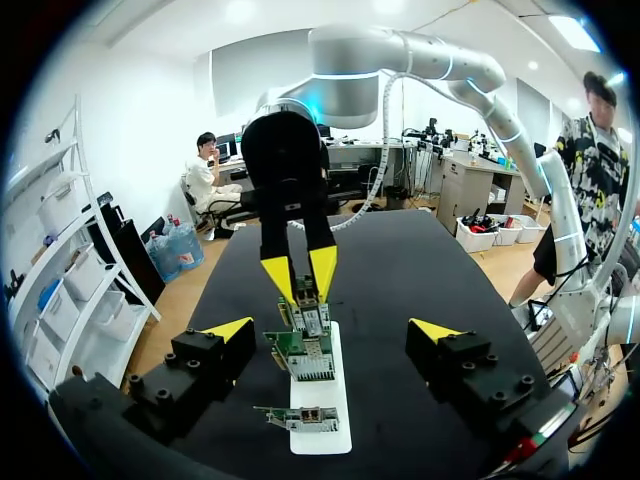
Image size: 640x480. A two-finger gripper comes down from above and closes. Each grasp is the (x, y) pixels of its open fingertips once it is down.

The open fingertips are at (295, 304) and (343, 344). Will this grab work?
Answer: Yes

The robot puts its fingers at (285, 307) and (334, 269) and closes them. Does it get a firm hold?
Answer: No

